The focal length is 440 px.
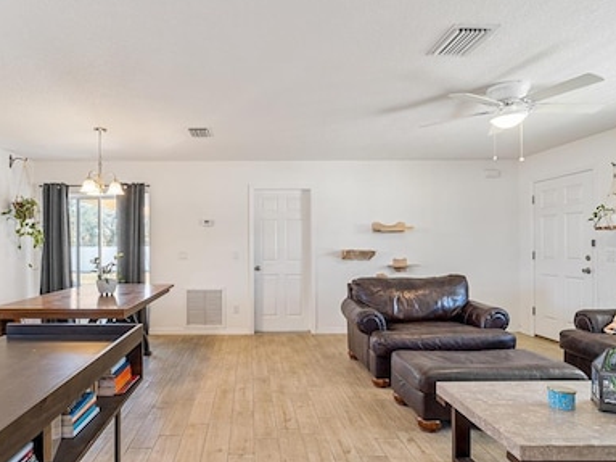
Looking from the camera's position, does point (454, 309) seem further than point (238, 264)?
No

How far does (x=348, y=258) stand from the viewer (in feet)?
20.6

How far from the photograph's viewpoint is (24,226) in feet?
17.4

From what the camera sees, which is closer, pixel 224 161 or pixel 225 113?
pixel 225 113

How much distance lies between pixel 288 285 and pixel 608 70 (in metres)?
4.30

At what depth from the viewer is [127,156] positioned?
18.4ft

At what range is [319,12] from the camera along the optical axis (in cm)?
235

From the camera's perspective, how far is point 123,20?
7.51 feet

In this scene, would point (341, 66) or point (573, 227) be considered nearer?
point (341, 66)

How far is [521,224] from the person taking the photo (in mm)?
6645

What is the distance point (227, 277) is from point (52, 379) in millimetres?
4940

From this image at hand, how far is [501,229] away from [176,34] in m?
5.56

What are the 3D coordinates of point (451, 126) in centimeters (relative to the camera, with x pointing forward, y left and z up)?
(468, -140, 104)

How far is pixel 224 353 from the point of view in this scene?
5.00 metres

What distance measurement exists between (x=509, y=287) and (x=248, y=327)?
378 cm

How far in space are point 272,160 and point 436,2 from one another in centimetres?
400

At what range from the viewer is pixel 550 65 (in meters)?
3.23

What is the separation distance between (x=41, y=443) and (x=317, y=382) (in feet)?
9.71

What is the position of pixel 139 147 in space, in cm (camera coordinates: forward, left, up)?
(511, 205, 100)

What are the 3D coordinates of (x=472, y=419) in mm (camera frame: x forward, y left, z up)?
(2183, -776, -913)

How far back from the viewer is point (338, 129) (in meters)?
4.68

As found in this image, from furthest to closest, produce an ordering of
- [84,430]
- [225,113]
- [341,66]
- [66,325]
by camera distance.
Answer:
[225,113]
[341,66]
[66,325]
[84,430]

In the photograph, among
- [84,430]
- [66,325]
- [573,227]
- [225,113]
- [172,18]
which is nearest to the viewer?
[84,430]
